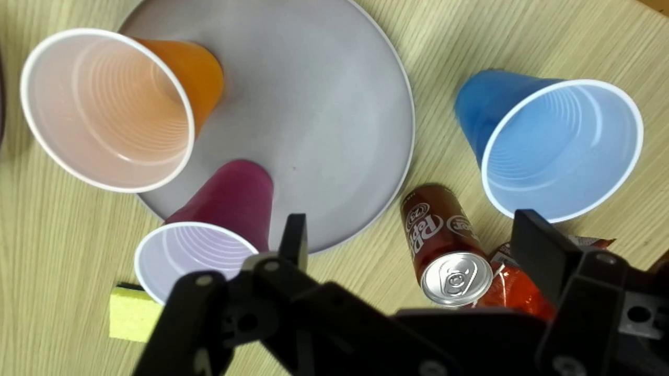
- Let me know how far beyond the plate at pixel <335, 104> the spot at pixel <356, 266> sits along the viewing direction.
A: 16.9 cm
B: 8.5 cm
C: 33.5 cm
D: 66.2 cm
- B
- If I'm looking through this camera, how far away is the spot at pixel <364, 306>?
A: 2.5 cm
B: 9.2 cm
C: 17.5 cm
D: 4.8 cm
- B
- Can you tell if the spot at pixel <607, 208> is more than 20 cm away from the camera?
A: No
B: Yes
- B
- How far would I have to move to get from the spot at pixel <131, 277> to the plate at pixel <335, 104> in a straight line?
A: 29.9 cm
B: 16.8 cm
- A
- How far from the camera would you say the spot at pixel <89, 323> is?
A: 46.1 cm
B: 23.2 cm
- A
- From this vantage point, how far off is the spot at pixel <545, 81>?
A: 22.6 cm
B: 32.6 cm
C: 67.9 cm
D: 47.0 cm
- A
- How far is the spot at pixel <131, 277> from me, looking through this camera?
A: 27.9 cm
B: 64.7 cm
C: 42.5 cm
D: 18.3 cm
- C
